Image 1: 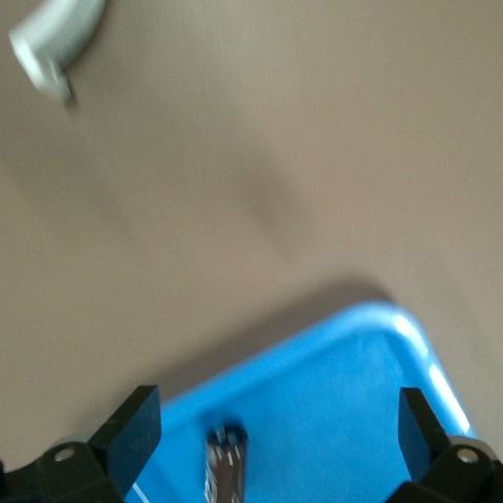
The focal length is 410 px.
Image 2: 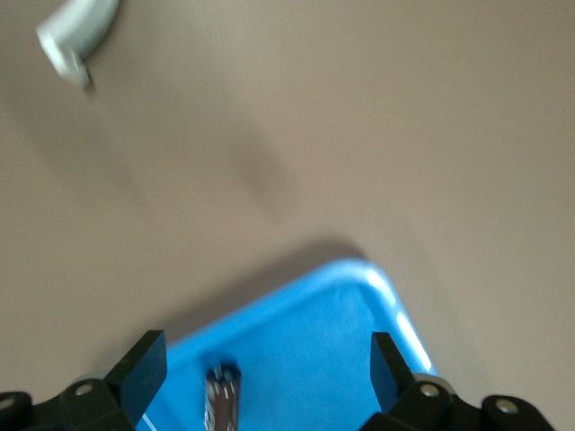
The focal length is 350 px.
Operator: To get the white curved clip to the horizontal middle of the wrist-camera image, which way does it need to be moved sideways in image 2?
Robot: Right
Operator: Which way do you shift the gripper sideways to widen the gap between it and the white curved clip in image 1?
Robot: Right
